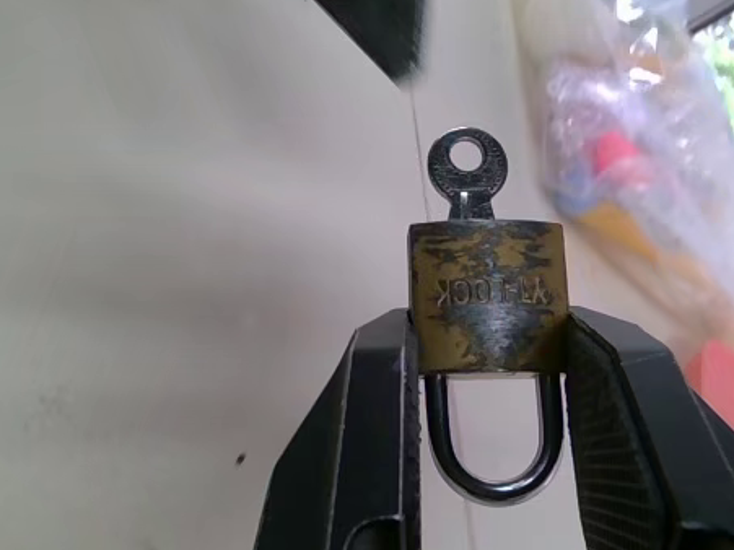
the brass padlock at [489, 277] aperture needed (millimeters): 23
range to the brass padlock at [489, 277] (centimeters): 9.6
